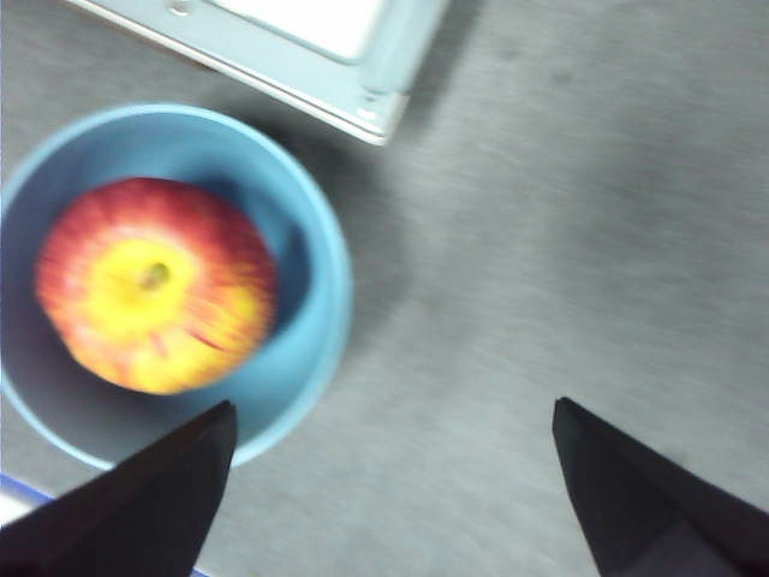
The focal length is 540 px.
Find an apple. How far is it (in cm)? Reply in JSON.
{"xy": [156, 277], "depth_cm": 16.8}
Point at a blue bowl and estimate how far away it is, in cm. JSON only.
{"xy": [100, 421], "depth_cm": 18.9}
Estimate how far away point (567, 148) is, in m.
0.230
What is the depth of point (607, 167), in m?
0.230
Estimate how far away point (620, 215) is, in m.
0.229
